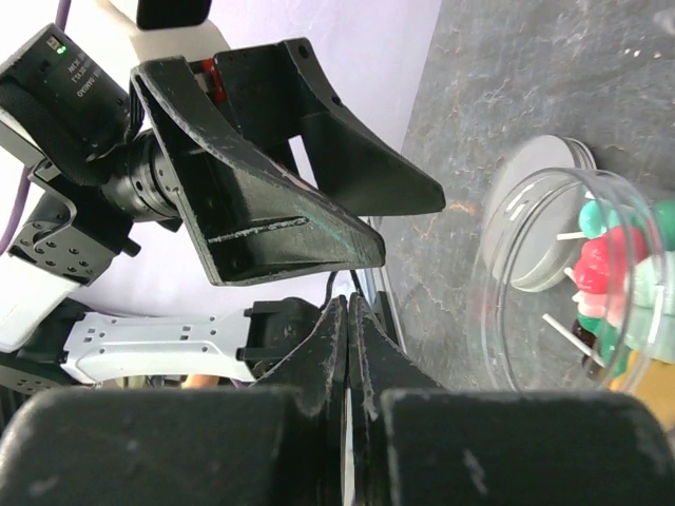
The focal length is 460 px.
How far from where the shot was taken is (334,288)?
765 mm

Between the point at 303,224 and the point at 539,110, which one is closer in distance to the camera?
the point at 303,224

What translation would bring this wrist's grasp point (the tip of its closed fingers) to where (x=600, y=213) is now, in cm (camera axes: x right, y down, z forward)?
(8.4, -3.1, 0.0)

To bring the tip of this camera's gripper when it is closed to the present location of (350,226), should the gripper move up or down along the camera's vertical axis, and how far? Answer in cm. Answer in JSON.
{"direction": "up", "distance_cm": 2.8}

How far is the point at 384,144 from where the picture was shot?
0.753 ft

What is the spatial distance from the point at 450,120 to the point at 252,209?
11.79 inches

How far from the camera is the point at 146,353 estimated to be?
1.468ft

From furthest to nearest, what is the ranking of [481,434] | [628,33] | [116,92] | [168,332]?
[168,332] > [116,92] > [628,33] > [481,434]

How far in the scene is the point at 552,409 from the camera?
0.032m

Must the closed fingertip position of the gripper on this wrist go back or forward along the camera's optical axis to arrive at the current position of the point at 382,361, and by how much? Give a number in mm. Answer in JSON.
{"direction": "back", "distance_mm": 59}

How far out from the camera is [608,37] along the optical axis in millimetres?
220

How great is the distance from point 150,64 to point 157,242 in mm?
617

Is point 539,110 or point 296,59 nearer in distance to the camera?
point 296,59

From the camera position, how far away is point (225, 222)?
8.18 inches

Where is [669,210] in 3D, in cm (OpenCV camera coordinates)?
(9.8, -1.3, 12.9)

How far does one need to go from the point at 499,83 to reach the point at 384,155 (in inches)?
6.60

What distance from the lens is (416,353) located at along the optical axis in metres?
0.424

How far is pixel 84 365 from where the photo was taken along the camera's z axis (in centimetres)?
45.7

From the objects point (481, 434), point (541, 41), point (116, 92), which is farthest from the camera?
point (541, 41)

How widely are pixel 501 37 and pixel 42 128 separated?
318mm

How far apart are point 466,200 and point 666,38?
19.1 centimetres

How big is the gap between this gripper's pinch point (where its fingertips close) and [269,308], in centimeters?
33.0

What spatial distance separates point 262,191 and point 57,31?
0.153 metres

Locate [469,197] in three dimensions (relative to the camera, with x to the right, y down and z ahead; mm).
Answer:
(106, -44, 360)

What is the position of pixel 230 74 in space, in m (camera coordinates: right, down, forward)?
(-0.052, -0.087, 0.223)

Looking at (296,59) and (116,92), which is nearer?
(296,59)

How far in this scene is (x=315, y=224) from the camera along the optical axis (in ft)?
0.598
